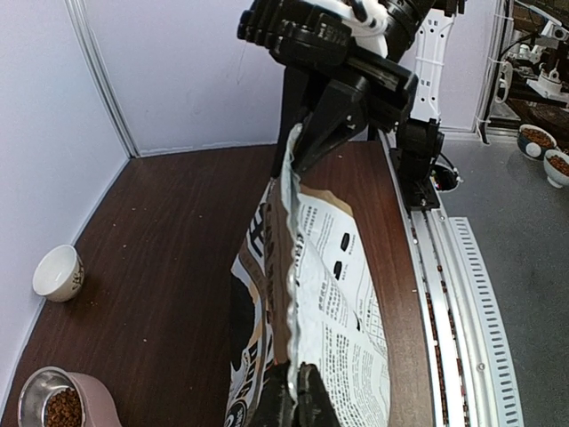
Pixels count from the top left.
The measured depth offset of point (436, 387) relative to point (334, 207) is 4.4 cm.
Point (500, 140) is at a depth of 66.5 cm.
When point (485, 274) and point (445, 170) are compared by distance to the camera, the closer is point (485, 274).
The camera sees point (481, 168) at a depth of 59.3 cm.
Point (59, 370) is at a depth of 29.8 cm.
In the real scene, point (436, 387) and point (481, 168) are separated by 50.3 cm, point to point.
